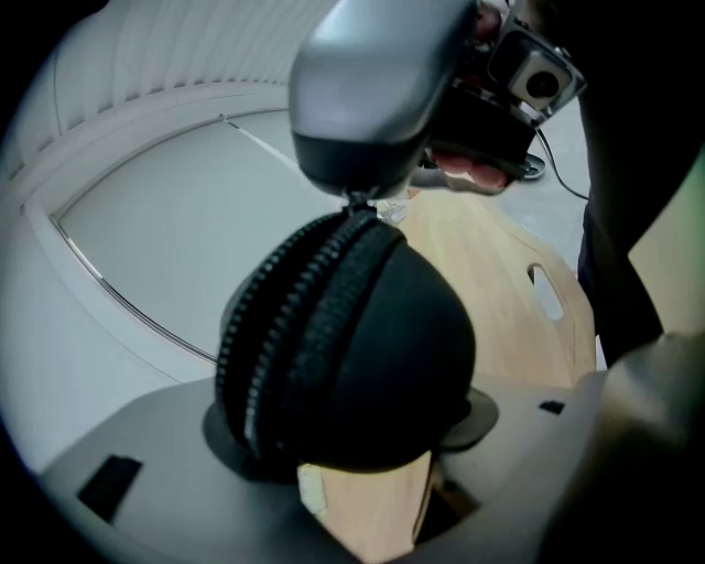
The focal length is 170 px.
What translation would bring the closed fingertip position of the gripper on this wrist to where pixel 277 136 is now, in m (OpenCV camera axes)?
(-0.918, -1.772, 1.408)

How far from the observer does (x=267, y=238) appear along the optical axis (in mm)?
979

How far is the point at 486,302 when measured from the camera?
272 mm

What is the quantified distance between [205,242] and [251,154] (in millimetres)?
1069

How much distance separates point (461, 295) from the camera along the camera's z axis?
1.072ft

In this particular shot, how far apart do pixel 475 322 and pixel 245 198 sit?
1.380 m

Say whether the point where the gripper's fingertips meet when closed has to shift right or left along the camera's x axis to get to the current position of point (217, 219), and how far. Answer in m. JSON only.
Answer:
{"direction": "left", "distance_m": 0.815}

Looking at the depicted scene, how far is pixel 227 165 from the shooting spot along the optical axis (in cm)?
97.4

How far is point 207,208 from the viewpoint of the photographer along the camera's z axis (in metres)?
0.774

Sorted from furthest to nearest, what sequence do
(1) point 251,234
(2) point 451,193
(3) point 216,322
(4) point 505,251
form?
(1) point 251,234 → (3) point 216,322 → (2) point 451,193 → (4) point 505,251

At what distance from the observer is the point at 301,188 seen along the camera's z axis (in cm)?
139.0

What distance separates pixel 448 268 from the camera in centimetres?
39.2

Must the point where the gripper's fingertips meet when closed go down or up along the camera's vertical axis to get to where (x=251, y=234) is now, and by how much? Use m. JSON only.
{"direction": "up", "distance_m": 0.335}

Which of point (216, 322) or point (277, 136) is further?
point (277, 136)

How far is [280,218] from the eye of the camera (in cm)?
111.4

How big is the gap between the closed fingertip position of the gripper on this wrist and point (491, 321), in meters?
0.280

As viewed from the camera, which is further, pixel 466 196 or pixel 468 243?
pixel 466 196

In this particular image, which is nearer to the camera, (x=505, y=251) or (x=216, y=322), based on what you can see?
(x=505, y=251)

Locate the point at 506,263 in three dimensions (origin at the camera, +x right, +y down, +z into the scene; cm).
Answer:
(31.3, -3.2, 26.9)

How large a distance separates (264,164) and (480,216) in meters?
1.677

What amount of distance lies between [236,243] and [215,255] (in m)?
0.140

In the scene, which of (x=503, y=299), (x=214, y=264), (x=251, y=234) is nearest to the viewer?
(x=503, y=299)

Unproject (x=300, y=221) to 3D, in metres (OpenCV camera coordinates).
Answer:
(-0.413, -0.449, 1.224)

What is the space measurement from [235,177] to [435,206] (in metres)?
1.367

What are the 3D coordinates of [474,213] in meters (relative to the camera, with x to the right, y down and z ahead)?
(0.346, -0.190, 0.397)

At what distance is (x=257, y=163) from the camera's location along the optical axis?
117.7cm

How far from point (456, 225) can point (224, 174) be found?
149.6cm
